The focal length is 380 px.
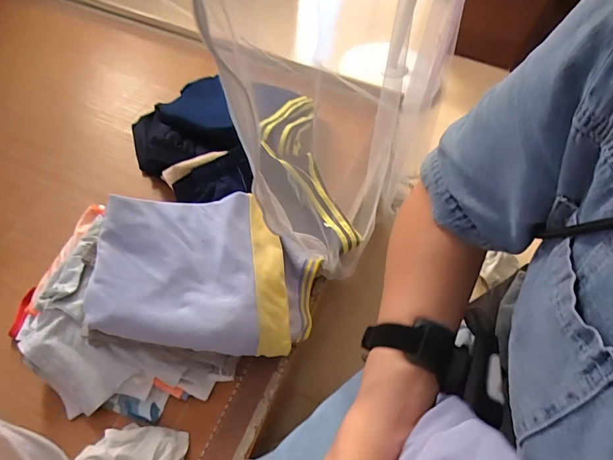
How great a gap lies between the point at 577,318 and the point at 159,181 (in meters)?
0.731

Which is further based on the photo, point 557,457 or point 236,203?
point 236,203

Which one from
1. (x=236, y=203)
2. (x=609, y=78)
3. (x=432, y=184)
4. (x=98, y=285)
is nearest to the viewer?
(x=609, y=78)

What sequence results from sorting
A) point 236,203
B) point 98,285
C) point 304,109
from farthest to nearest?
point 304,109, point 236,203, point 98,285

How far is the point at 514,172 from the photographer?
243mm

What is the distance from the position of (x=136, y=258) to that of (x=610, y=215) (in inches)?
20.06

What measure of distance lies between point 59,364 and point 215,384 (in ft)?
0.687

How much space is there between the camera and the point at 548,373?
20.4 cm

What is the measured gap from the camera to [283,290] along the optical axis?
55.5cm

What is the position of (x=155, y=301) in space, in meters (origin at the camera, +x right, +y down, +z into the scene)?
(-0.200, 0.094, 0.503)

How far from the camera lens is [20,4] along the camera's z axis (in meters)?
1.065

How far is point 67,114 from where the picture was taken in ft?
2.853

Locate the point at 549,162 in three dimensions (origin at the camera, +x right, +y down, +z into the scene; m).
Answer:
(0.136, -0.038, 0.216)

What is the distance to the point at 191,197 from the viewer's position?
0.673 meters

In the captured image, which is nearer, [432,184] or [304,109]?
[432,184]

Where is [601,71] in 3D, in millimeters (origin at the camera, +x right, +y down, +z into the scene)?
(140, -75, 183)

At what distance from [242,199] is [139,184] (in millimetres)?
297

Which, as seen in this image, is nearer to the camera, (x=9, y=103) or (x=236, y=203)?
(x=236, y=203)

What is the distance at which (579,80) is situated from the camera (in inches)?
7.66

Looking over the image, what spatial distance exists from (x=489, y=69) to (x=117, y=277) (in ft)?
5.264

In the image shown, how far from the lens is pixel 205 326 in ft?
1.644

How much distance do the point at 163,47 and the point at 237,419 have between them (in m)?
0.921

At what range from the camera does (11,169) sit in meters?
0.767
